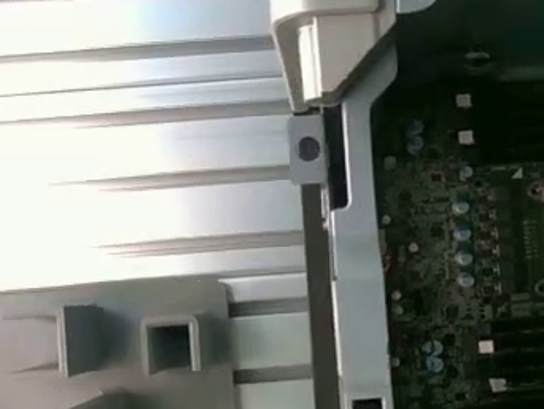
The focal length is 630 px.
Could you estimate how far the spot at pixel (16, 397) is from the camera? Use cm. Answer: around 37.3 centimeters
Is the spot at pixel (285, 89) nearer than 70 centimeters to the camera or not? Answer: yes
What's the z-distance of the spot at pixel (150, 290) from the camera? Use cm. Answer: around 37.6 centimeters
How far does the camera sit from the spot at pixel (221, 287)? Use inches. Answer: around 14.7 inches
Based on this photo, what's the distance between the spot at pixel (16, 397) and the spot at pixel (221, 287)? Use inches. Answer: around 5.2 inches
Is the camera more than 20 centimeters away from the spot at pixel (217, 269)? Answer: yes
